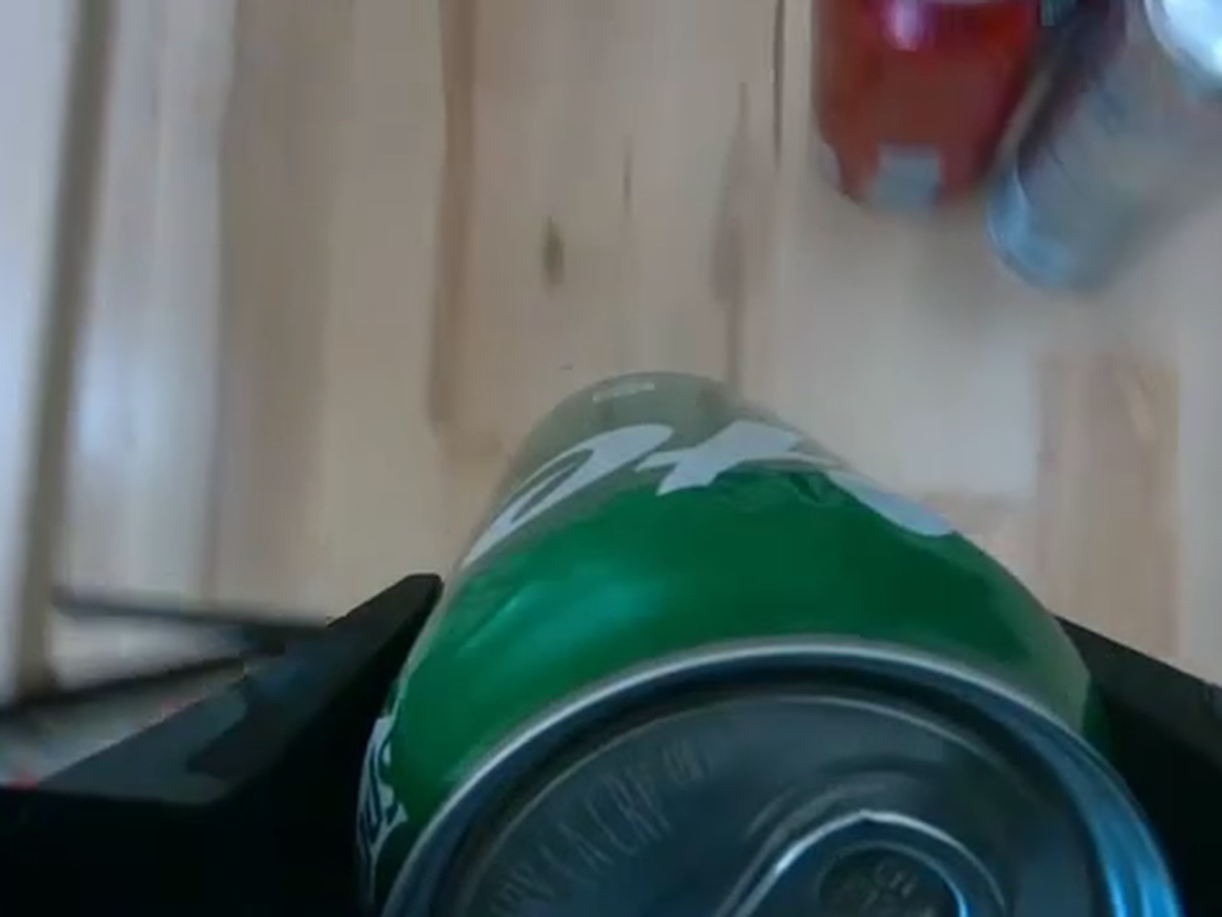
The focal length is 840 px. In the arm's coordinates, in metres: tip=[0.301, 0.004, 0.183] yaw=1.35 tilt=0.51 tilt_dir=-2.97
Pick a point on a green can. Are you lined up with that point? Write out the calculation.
Green can: pixel (743, 717)
Where the gripper would land: (697, 615)
Error right in the picture ≈ 0.009 m
Error up in the picture ≈ -0.005 m
Picture right, in the arm's axes = (cos(yaw), sin(yaw)) = (cos(1.35), sin(1.35)) = (0.219, 0.976)
Picture up, in the arm's axes = (-sin(yaw), cos(yaw)) = (-0.976, 0.219)
Move = error right * picture right + error up * picture up = 0.009 * (0.219, 0.976) + (-0.005) * (-0.976, 0.219) = (0.007, 0.008) m
New position = tip + move = (0.301, 0.004) + (0.007, 0.008) = (0.308, 0.012) m
Distance to move = sqrt(0.007^2 + 0.008^2) = 0.011 m
Lined up (within 0.02 m)? 0.011 < 0.02, so yes
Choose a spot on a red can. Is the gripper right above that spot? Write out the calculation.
Red can: pixel (925, 62)
Where the gripper would land: (697, 615)
Error right in the picture ≈ 0.045 m
Error up in the picture ≈ 0.124 m
Picture right, in the arm's axes = (cos(yaw), sin(yaw)) = (cos(1.35), sin(1.35)) = (0.219, 0.976)
Picture up, in the arm's axes = (-sin(yaw), cos(yaw)) = (-0.976, 0.219)
Move = error right * picture right + error up * picture up = 0.045 * (0.219, 0.976) + 0.124 * (-0.976, 0.219) = (-0.111, 0.071) m
New position = tip + move = (0.301, 0.004) + (-0.111, 0.071) = (0.190, 0.075) m
Distance to move = sqrt((-0.111)^2 + 0.071^2) = 0.132 m
Lined up (within 0.02 m)? 0.132 >= 0.02, so no
